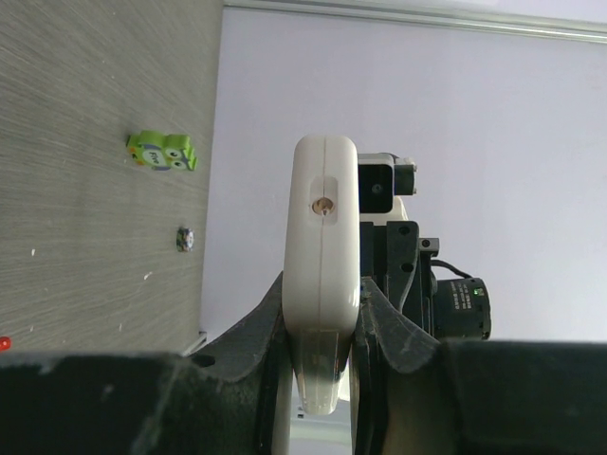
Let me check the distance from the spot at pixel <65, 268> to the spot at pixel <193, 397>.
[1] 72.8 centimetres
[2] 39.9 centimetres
2
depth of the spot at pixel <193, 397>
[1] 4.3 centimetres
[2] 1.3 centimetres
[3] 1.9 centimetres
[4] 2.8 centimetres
1
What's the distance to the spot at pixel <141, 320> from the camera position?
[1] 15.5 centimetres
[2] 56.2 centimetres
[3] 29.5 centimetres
2
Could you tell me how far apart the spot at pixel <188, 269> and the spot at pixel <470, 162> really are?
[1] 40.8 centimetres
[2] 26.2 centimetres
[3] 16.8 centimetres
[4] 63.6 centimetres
4
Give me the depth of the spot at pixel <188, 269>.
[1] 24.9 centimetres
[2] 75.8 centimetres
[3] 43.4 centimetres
2
